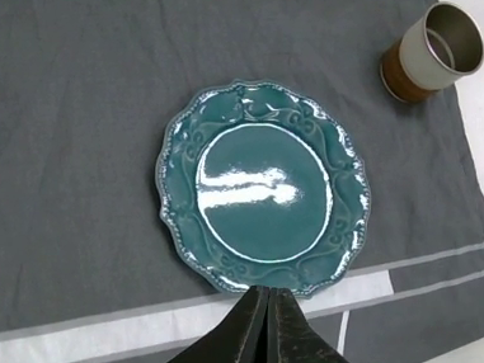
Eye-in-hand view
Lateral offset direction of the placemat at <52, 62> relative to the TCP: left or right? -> Left.
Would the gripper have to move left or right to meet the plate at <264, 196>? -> Left.
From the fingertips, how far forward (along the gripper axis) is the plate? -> 0.238 m.
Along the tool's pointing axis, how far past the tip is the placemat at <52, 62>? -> 0.283 m.
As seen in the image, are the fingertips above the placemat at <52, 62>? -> No.
